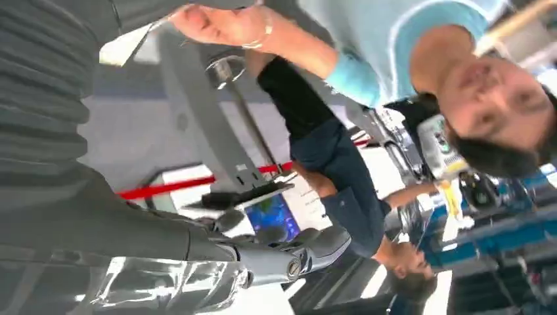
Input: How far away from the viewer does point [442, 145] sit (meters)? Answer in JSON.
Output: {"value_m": 1.65}
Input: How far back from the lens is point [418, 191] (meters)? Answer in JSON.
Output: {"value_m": 1.74}
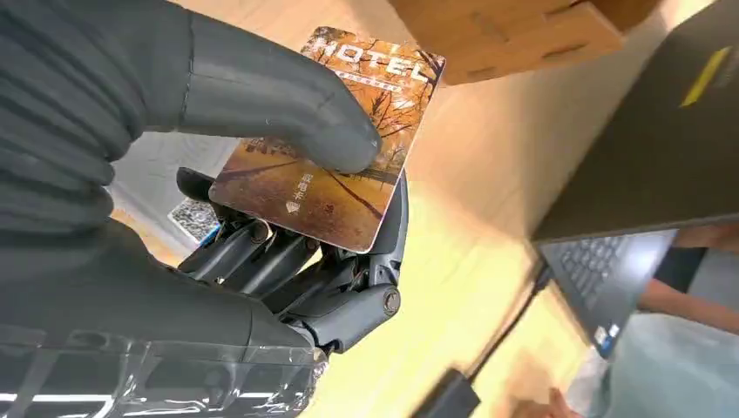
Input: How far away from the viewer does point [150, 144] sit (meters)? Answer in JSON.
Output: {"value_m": 0.23}
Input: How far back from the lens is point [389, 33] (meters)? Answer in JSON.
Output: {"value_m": 0.29}
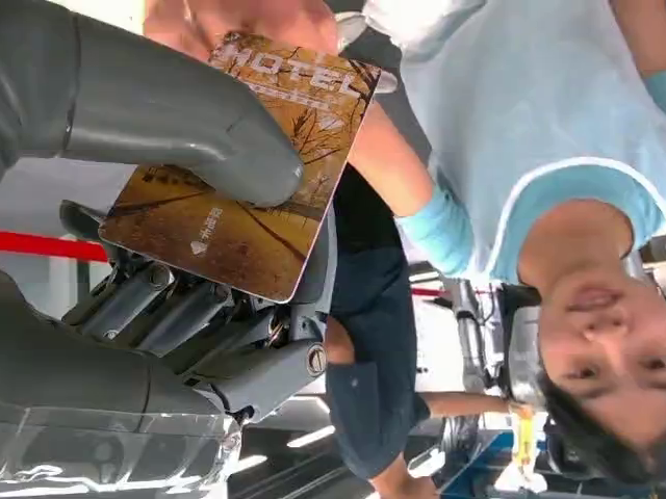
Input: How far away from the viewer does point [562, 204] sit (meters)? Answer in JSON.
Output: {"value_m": 0.60}
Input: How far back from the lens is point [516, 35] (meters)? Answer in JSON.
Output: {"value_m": 0.62}
